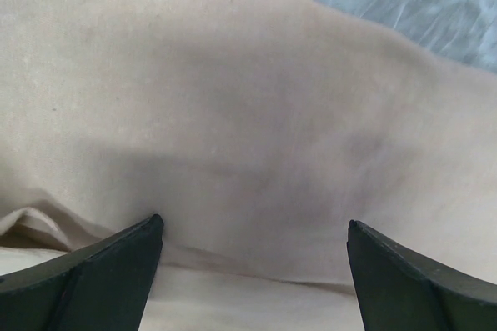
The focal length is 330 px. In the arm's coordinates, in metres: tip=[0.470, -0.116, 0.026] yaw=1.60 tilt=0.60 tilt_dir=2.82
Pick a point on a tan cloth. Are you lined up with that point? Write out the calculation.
Tan cloth: pixel (262, 117)
Where the gripper would land if it went straight down: (249, 217)
Offset right in the image ≈ 0.005 m
Offset up in the image ≈ 0.047 m
Image right, in the arm's axes = (cos(yaw), sin(yaw)) = (cos(1.60), sin(1.60)) = (-0.029, 1.000)
Image up, in the arm's axes = (-sin(yaw), cos(yaw)) = (-1.000, -0.029)
Move = offset right × image right + offset up × image up = 0.005 × (-0.029, 1.000) + 0.047 × (-1.000, -0.029) = (-0.047, 0.004) m
New position = tip + move = (0.470, -0.116) + (-0.047, 0.004) = (0.423, -0.112) m
Distance to move = √((-0.047)² + 0.004²) = 0.047 m
Lined up (within 0.02 m)? 0.047 ≥ 0.02, so no
